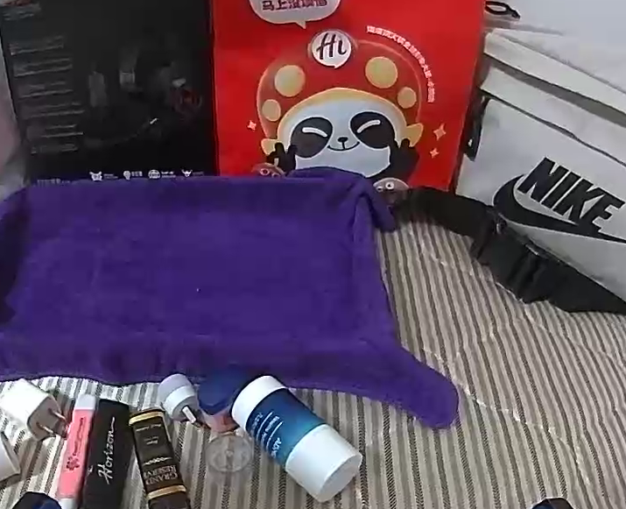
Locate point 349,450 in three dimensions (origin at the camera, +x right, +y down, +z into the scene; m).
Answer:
(0.020, 0.104, 0.275)

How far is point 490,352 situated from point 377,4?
29.6 cm

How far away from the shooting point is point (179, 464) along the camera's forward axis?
294 mm

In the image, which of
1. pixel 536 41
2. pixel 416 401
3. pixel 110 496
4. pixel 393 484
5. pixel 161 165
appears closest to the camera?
pixel 110 496

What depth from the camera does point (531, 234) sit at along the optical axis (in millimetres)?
466

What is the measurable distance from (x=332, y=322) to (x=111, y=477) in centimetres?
19.0

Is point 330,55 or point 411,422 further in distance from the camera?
point 330,55

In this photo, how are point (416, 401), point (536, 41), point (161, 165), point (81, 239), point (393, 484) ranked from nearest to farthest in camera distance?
point (393, 484) < point (416, 401) < point (536, 41) < point (81, 239) < point (161, 165)

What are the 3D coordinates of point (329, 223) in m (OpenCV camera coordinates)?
(0.015, -0.027, 0.480)

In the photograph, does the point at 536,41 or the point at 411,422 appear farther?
the point at 536,41

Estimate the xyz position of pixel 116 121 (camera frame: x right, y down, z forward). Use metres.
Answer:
(-0.190, -0.136, 0.493)

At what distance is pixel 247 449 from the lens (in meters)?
0.30

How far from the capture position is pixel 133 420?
30.7cm

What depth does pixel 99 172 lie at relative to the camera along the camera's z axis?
1.729 ft

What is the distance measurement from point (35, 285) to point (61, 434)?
159 mm

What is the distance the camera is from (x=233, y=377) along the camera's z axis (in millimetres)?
308

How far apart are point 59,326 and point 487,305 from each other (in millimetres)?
338

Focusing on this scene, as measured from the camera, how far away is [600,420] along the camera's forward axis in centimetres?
33.0

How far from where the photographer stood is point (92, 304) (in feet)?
1.29

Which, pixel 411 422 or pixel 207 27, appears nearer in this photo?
pixel 411 422

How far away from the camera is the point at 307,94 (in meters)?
0.46

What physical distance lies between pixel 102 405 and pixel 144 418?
0.097ft

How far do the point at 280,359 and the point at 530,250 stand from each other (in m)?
0.23
